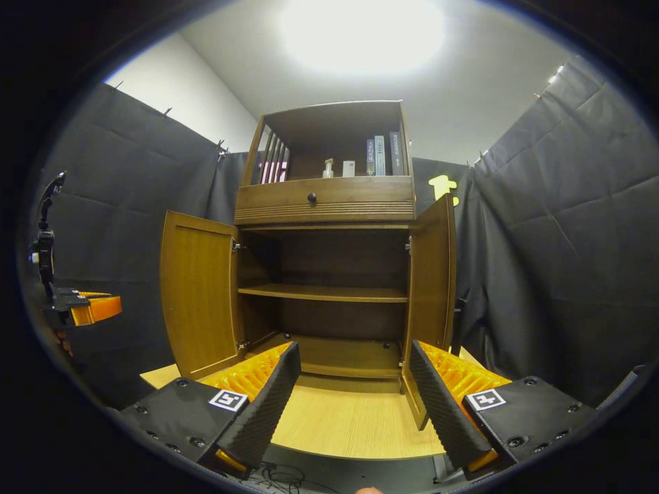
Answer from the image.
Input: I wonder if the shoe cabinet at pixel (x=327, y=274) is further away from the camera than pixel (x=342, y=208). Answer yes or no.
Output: yes
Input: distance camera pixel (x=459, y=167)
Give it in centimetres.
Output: 134.1 centimetres
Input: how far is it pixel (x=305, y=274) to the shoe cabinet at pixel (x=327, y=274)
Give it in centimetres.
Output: 11.1 centimetres
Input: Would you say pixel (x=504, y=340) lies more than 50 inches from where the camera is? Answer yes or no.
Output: no
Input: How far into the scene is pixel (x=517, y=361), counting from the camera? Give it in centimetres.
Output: 58.9 centimetres
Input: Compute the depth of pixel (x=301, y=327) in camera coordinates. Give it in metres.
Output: 1.107 metres
